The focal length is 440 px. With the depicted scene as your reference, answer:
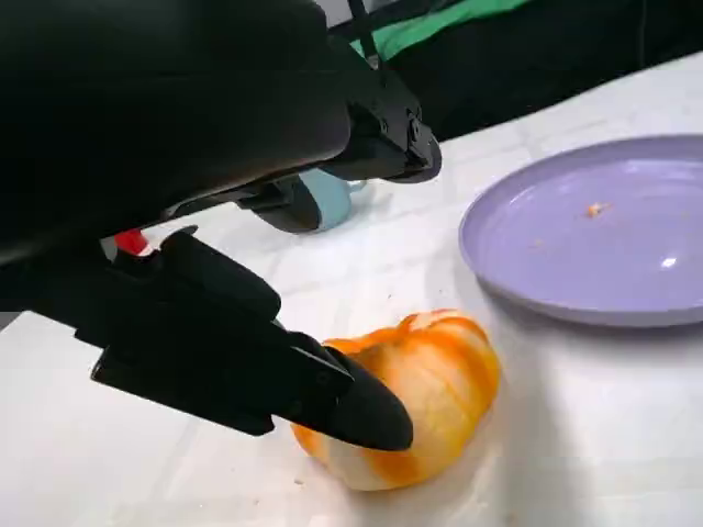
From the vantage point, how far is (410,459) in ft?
0.552

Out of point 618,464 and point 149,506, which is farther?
point 149,506

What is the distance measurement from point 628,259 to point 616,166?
0.331 ft

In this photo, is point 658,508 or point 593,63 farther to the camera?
point 593,63

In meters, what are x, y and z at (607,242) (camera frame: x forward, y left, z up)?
(0.263, -0.153, 0.014)

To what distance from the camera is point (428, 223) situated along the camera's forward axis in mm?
376

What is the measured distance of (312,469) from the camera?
21.3cm

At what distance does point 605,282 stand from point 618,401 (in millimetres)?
75

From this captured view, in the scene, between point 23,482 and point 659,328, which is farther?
point 23,482

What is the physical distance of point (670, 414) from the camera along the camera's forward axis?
0.568ft

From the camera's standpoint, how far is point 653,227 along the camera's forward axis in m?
0.259

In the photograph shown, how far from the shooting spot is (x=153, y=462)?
0.256 meters

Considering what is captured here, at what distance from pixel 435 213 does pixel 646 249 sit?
0.573 ft

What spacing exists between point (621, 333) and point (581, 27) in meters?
0.636

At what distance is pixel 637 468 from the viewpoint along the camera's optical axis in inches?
6.34

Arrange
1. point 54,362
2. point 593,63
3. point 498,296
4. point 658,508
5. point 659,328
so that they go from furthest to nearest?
point 593,63
point 54,362
point 498,296
point 659,328
point 658,508

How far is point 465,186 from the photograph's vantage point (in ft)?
1.342

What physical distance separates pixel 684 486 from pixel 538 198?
0.682 feet

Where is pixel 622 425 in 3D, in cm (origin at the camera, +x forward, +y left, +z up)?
(17.6, -10.9, -6.6)

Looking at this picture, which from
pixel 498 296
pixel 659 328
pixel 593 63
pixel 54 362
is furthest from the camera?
pixel 593 63

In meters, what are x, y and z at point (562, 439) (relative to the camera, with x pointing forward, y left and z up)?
(0.181, -0.087, -0.074)

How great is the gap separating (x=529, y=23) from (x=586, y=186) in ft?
1.603

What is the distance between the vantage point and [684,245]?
23.9 cm
